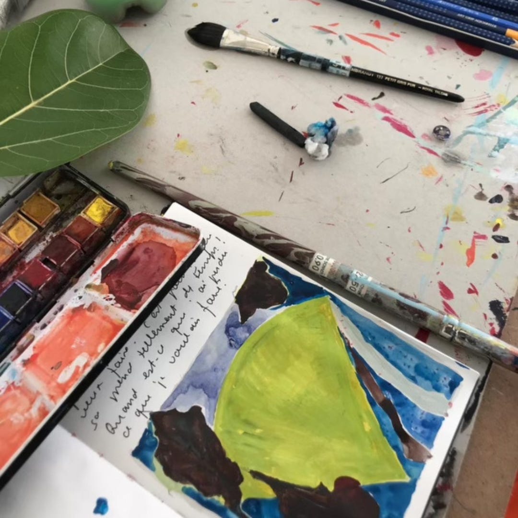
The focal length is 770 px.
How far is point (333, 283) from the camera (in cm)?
45.1
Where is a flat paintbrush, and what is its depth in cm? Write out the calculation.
Pixel: (307, 61)
Edges: (189, 30), (462, 100)
Size in the image = sqrt((462 - 189)^2 + (100 - 30)^2) = 282 px
True size: about 19.2 cm
Distance from the camera = focal length * true size / size in the image = 770 * 19.2 / 282 = 52.4 cm
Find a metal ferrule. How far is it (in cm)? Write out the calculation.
Pixel: (247, 44)
Edges: (221, 38), (278, 52)
Size in the image = sqrt((278 - 221)^2 + (52 - 38)^2) = 59 px
True size: about 4.0 cm
Distance from the camera = focal length * true size / size in the image = 770 * 4.0 / 59 = 52.2 cm
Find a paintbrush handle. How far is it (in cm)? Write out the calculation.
Pixel: (364, 75)
Edges: (279, 53), (462, 100)
Size in the image = sqrt((462 - 279)^2 + (100 - 53)^2) = 189 px
True size: about 12.7 cm
Distance from the camera = focal length * true size / size in the image = 770 * 12.7 / 189 = 51.7 cm
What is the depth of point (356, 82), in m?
0.52
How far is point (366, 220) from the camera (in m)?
0.47
